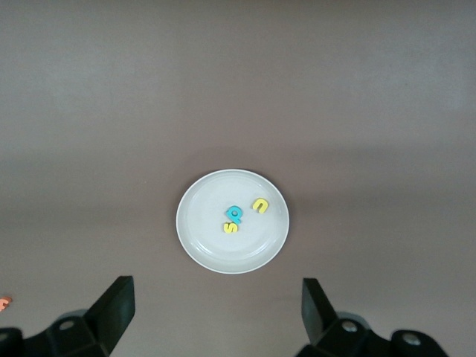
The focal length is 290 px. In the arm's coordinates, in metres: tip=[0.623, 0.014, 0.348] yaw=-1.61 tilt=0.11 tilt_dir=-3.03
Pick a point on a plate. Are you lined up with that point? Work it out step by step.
Plate: pixel (224, 191)
Spot straight below the gripper: (228, 171)
Error right in the picture: about -0.007 m
Error up in the picture: about -0.039 m
Picture right, in the arm's axes = (cos(yaw), sin(yaw)) = (cos(-1.61), sin(-1.61)) = (-0.039, -0.999)
Picture up, in the arm's axes = (-sin(yaw), cos(yaw)) = (0.999, -0.039)
Move = error right * picture right + error up * picture up = -0.007 * (-0.039, -0.999) + (-0.039) * (0.999, -0.039) = (-0.039, 0.009) m
Goal = tip + move = (0.623, 0.014) + (-0.039, 0.009) = (0.584, 0.023) m
Distance to move = sqrt((-0.039)^2 + 0.009^2) = 0.040 m
Lined up (within 0.02 m)? 0.040 >= 0.02, so no
